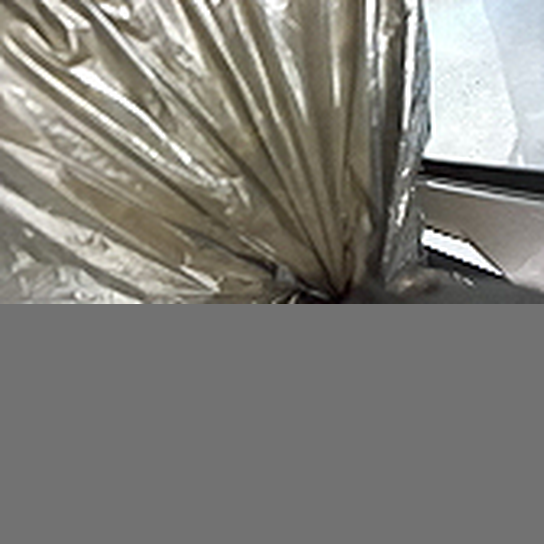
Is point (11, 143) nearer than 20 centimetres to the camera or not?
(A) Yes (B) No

(A)

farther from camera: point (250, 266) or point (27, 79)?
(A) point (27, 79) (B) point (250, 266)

(B)

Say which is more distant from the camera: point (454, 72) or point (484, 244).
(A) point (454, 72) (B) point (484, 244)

(A)

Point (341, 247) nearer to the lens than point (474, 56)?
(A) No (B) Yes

(B)

